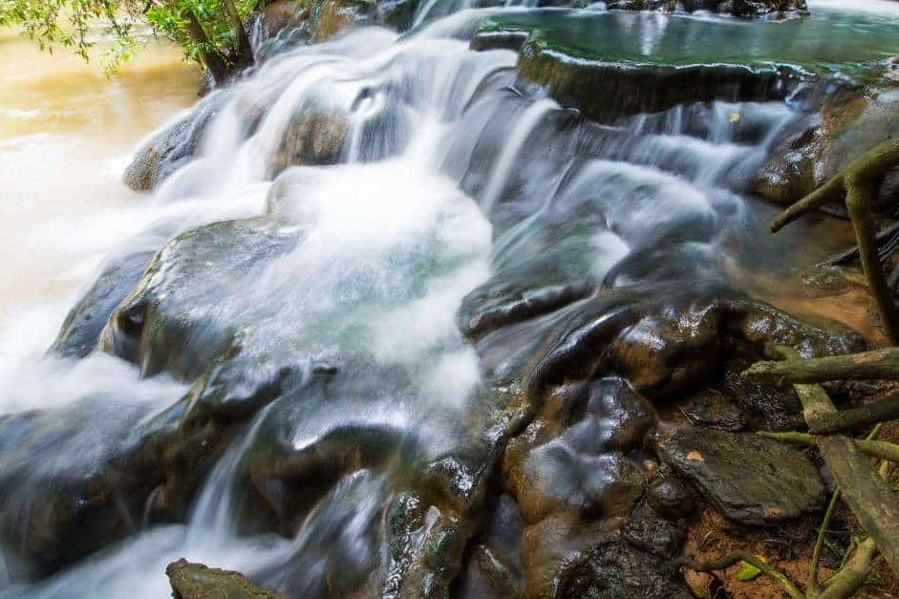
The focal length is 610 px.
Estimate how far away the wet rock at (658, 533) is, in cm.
262.9
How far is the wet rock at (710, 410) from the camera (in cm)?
302.3
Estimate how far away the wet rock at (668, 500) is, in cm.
268.8
